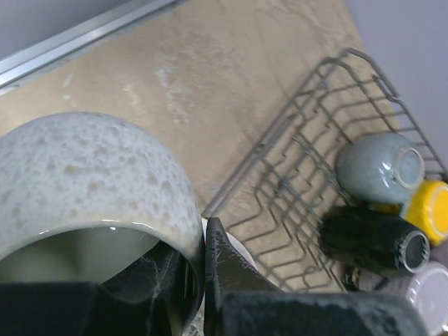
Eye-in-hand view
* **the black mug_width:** 7.2 centimetres
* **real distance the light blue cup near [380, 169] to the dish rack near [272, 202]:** 13.9 centimetres
